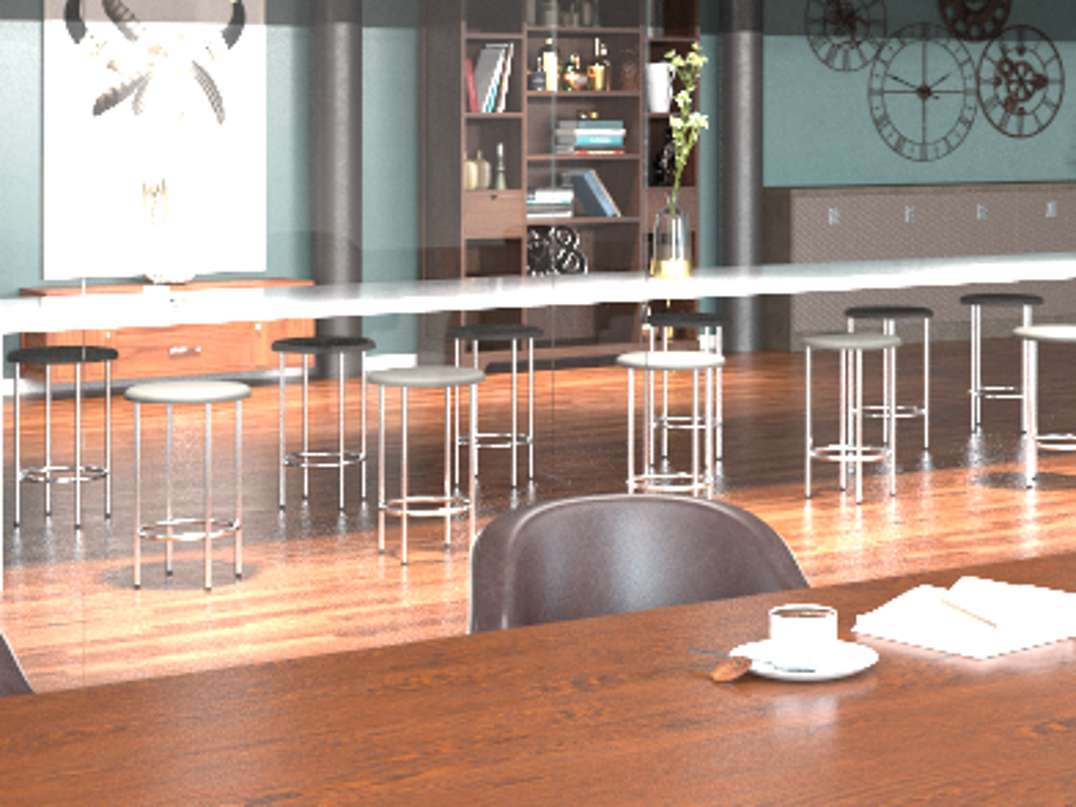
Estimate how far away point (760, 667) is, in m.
2.359
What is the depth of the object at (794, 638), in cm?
238.9
